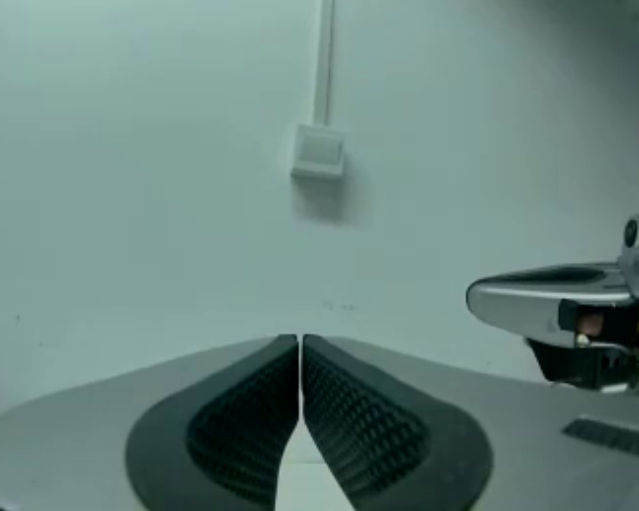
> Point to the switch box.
x=317, y=154
